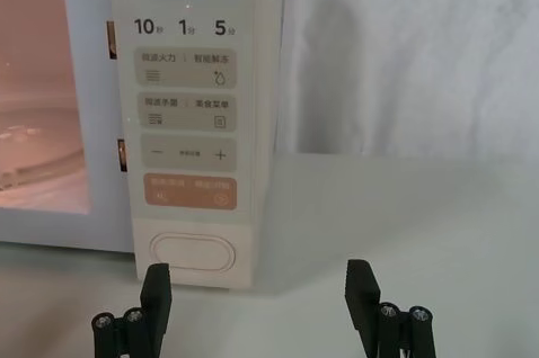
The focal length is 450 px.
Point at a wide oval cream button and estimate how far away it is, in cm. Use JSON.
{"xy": [195, 251], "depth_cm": 29.6}
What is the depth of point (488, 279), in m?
0.339
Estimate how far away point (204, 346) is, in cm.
27.8
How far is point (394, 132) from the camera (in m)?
0.608
